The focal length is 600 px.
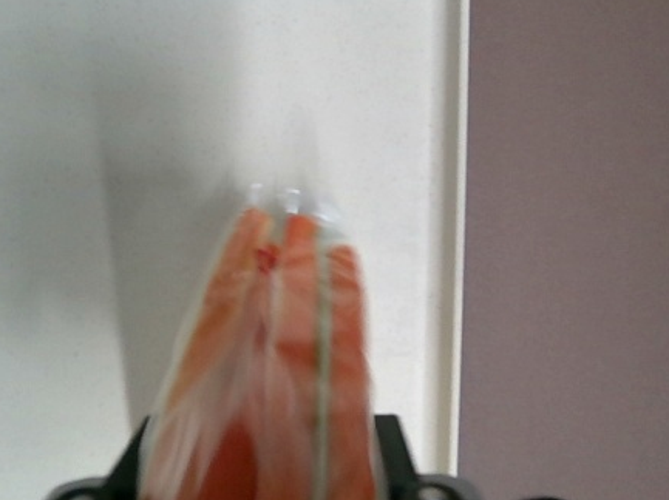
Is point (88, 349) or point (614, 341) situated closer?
point (88, 349)

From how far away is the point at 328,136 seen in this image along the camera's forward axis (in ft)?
0.709

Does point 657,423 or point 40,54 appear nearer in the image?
point 40,54

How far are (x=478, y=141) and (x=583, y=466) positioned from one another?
0.145 m

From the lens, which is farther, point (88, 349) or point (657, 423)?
point (657, 423)

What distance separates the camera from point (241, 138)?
0.210 metres

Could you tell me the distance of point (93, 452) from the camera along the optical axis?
0.695ft

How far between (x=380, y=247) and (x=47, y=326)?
0.122 m

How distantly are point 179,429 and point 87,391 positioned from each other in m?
0.097

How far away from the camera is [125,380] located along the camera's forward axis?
0.693 ft

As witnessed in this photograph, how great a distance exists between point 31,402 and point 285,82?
14.4cm

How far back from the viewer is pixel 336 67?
0.214 metres

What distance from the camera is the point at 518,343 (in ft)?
0.799

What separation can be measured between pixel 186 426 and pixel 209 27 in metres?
0.138

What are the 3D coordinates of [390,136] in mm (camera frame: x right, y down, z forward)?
(20, -42, 221)

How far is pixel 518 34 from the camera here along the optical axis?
0.753 ft

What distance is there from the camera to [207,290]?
0.175m

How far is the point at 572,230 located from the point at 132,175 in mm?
172

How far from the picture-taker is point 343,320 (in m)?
0.187

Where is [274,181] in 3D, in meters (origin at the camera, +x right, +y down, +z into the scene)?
(-0.022, -0.025, 0.214)

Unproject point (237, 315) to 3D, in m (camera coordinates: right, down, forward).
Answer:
(-0.026, 0.017, 0.156)

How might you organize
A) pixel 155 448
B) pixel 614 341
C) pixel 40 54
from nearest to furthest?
pixel 155 448, pixel 40 54, pixel 614 341

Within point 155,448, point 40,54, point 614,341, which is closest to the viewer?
point 155,448
